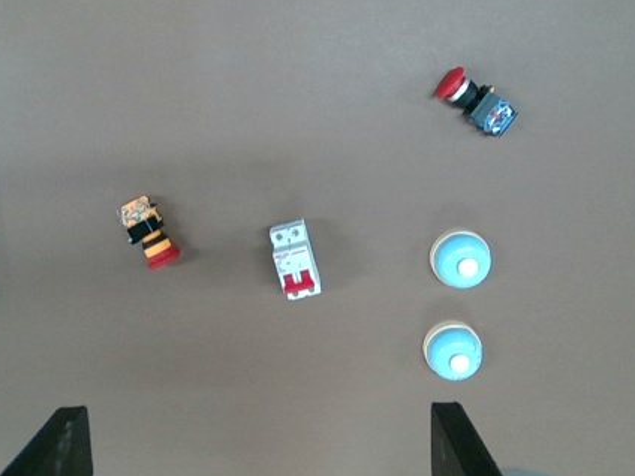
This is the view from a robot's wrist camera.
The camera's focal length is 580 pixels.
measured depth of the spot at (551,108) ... 611 millimeters
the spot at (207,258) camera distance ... 649 millimeters
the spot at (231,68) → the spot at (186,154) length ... 105 millimeters
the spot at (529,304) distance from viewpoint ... 667 millimeters
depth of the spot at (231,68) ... 597 millimeters
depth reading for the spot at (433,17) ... 585 millimeters
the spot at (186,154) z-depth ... 620 millimeters
